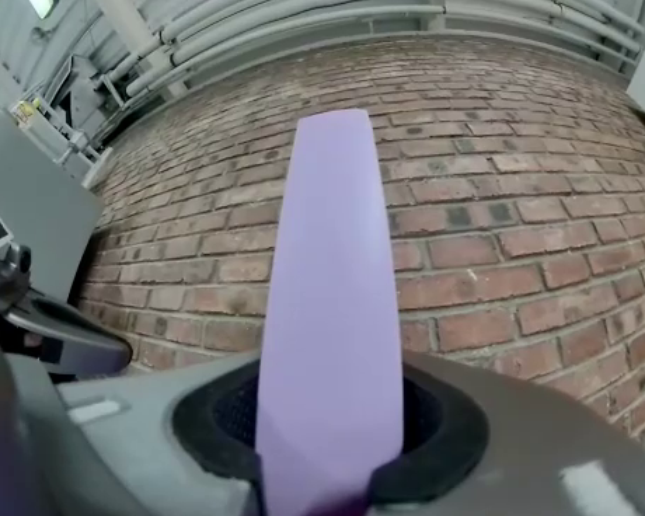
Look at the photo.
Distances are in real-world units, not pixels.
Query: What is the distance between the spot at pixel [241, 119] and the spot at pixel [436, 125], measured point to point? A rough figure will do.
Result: About 24 in.
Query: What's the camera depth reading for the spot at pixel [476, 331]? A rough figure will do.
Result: About 10 in.
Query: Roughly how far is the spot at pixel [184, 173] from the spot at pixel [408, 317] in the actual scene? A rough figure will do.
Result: About 28 in.
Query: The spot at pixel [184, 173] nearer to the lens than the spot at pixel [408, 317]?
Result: No.
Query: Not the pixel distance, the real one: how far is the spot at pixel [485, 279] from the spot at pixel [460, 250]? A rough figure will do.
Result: About 2 in.
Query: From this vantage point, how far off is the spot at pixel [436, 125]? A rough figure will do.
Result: About 16 in.
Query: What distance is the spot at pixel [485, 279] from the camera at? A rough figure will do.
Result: About 10 in.
